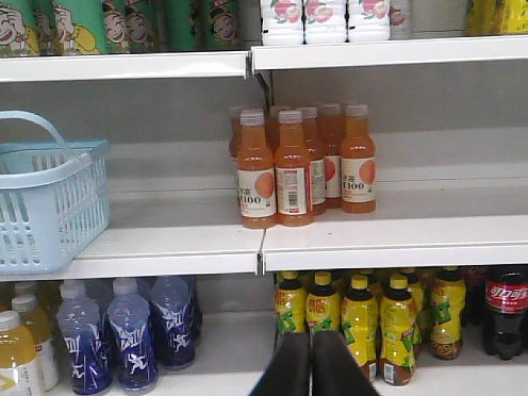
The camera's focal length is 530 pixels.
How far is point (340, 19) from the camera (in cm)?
78.8
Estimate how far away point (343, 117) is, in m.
0.99
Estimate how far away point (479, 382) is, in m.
0.97
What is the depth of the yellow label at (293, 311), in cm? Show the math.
True size ≈ 5.5 cm
Edge pixels: (276, 311), (304, 311)
Size in the image = 304 − 276 = 28 px
Depth = focal length × true size ÷ size in the image = 530 × 5.5 ÷ 28 = 104.1 cm
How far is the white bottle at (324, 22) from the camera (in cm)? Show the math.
True size ≈ 5.9 cm
Edge pixels: (306, 22), (345, 22)
Size in the image = 345 − 306 = 39 px
Depth = focal length × true size ÷ size in the image = 530 × 5.9 ÷ 39 = 80.2 cm
